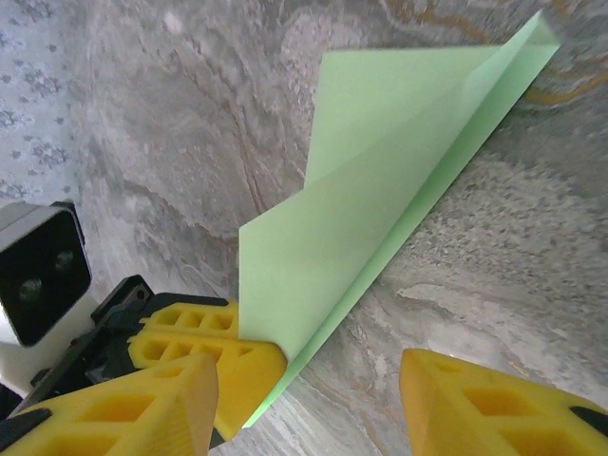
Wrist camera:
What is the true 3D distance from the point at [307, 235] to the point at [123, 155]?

~33.9cm

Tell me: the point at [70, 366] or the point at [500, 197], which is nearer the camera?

the point at [500, 197]

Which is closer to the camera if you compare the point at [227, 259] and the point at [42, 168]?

the point at [227, 259]

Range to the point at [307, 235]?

~12.7cm

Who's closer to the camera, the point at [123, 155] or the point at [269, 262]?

the point at [269, 262]

